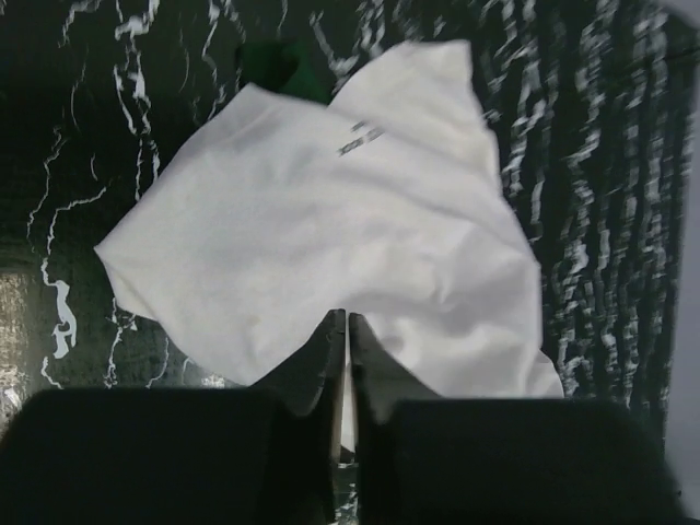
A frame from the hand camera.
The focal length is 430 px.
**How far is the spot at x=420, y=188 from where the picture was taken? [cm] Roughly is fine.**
37 cm or so.

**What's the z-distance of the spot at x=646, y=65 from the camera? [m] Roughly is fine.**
Roughly 0.58 m from the viewpoint.

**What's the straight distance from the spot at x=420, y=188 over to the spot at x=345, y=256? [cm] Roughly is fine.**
I'd say 9 cm.

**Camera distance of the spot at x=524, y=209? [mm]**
487 mm or so.

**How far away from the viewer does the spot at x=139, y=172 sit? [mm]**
Looks like 299 mm.

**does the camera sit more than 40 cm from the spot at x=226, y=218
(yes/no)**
No.

